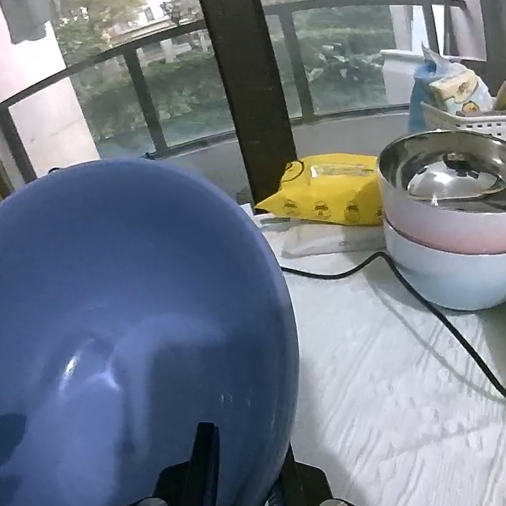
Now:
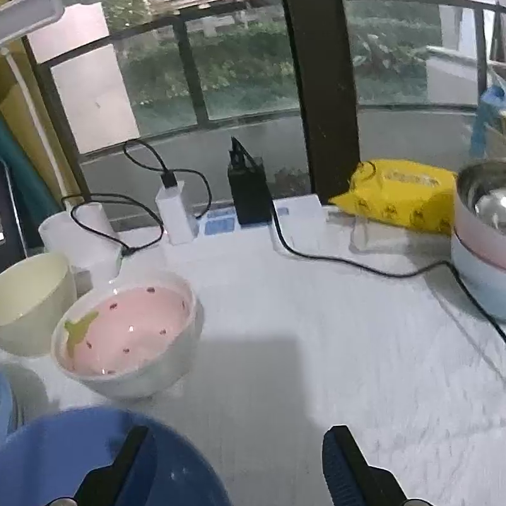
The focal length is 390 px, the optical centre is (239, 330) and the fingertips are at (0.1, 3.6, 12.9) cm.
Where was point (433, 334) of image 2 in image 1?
[373, 337]
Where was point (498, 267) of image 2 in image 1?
[437, 248]
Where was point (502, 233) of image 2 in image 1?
[438, 209]
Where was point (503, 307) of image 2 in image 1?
[451, 294]
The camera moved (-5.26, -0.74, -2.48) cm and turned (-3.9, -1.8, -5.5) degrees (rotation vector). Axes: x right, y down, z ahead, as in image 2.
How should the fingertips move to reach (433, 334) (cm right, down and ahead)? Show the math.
Same point in image 1: (373, 337)
Lens distortion: too large to triangulate
Depth: about 28.3 cm
Right of the camera: about 15.5 cm
Down from the camera: about 0.3 cm
From the fingertips = (right, down, depth) - fingertips = (15.5, 0.3, 28.3) - (0.1, 3.6, 12.9) = (15.4, -3.3, 15.4) cm
Would the fingertips close on that exact spot? no
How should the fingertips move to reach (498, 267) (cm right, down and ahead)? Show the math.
Same point in image 1: (437, 248)
Lens distortion: too large to triangulate
Depth: about 22.4 cm
Right of the camera: about 18.0 cm
Down from the camera: about -4.4 cm
From the fingertips = (right, down, depth) - fingertips = (18.0, -4.4, 22.4) - (0.1, 3.6, 12.9) = (17.9, -8.0, 9.5) cm
Would the fingertips close on that exact spot? no
